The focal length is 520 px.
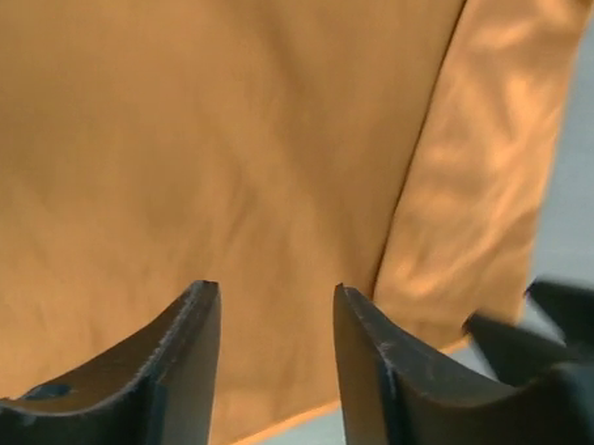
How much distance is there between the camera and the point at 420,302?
335 millimetres

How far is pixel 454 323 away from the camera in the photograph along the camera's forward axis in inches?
14.14

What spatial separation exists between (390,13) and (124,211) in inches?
6.47

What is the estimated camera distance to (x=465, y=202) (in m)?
0.331

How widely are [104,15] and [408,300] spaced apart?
235 mm

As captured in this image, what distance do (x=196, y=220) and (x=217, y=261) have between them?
0.079ft

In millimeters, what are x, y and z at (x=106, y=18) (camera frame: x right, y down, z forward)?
(-74, -79, 197)

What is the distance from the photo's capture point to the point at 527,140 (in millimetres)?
347

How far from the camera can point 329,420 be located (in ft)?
1.055

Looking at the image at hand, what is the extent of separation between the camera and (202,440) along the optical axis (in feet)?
0.372

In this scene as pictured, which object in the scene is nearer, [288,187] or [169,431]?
[169,431]

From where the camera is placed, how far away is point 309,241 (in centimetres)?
27.6

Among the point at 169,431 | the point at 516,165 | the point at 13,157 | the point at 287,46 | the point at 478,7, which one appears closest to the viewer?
the point at 169,431

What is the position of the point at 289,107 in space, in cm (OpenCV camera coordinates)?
(-0.4, -5.5, 24.9)

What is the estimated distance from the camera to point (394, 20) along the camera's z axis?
266 millimetres

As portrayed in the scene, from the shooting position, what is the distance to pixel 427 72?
28.7cm

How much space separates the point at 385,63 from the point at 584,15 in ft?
0.553

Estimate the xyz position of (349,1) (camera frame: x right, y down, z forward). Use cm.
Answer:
(2.6, -10.7, 25.0)

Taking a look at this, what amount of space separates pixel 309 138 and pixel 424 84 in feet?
0.259

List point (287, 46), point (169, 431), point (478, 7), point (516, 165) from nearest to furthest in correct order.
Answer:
point (169, 431) → point (287, 46) → point (478, 7) → point (516, 165)

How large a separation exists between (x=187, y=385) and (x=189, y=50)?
6.35 inches

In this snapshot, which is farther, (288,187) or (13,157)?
(288,187)
